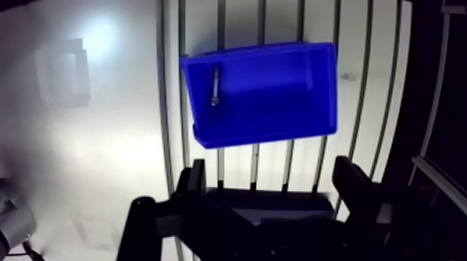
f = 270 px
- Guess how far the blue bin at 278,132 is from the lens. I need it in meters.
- The blue bin at 278,132 sits about 0.297 meters away.
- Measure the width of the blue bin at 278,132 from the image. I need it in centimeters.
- Best guess: 10.7 centimeters.
